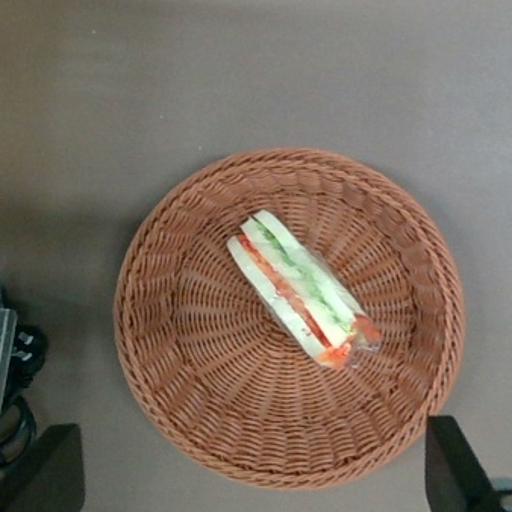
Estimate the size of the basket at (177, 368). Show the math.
Actual size: about 29.4 cm
Edge pixels: (114, 318), (464, 318)
Size in pixels = 464 - 114 = 350 px
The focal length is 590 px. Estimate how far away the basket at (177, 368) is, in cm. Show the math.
Depth = focal length * actual size / size in pixels = 590 * 29.4 / 350 = 49.6 cm
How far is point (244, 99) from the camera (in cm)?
52.7
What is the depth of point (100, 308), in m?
0.549
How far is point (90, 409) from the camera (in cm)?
55.9
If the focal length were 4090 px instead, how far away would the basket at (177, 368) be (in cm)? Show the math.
Depth = focal length * actual size / size in pixels = 4090 * 29.4 / 350 = 343.6 cm
